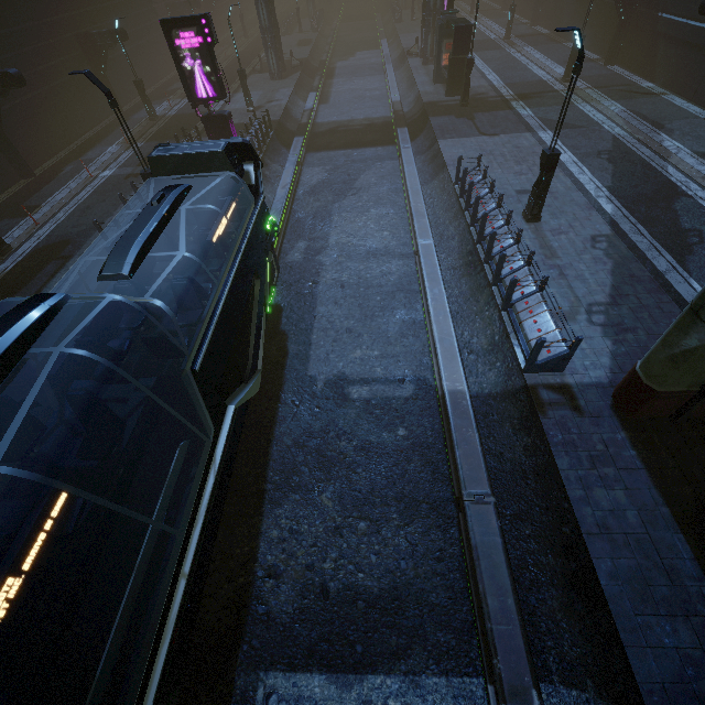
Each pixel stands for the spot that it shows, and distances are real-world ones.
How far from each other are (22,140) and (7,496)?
88.8 feet

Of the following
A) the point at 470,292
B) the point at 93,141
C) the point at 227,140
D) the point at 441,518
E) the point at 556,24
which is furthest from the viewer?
the point at 556,24

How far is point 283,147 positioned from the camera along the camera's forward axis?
75.8ft

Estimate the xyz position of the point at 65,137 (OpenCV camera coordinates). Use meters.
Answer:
(-19.92, -14.95, 24.47)

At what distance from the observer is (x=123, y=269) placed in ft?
19.8

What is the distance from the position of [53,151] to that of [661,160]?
115 ft

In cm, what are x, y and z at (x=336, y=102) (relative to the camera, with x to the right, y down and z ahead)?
(-134, -2089, 2952)

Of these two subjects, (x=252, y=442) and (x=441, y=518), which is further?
(x=252, y=442)

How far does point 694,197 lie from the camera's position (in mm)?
13922

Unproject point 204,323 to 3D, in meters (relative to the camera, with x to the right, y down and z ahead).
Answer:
(-2.71, -0.53, 6.45)

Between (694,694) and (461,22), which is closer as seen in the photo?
(694,694)

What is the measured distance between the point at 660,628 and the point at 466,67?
26.9m

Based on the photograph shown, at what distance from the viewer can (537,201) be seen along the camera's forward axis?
13070 mm

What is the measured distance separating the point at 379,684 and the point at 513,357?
310 inches

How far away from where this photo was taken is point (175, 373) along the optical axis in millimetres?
6746

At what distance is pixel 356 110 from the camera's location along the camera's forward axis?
27781mm

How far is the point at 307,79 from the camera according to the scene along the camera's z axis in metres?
33.8

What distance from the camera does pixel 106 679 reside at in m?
4.13

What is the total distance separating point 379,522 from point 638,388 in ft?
21.0

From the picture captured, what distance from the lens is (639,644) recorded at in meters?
5.68

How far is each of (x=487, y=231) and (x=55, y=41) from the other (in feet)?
104

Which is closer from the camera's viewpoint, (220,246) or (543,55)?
(220,246)

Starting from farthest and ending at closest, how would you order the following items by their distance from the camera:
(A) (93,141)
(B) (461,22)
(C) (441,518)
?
(A) (93,141)
(B) (461,22)
(C) (441,518)
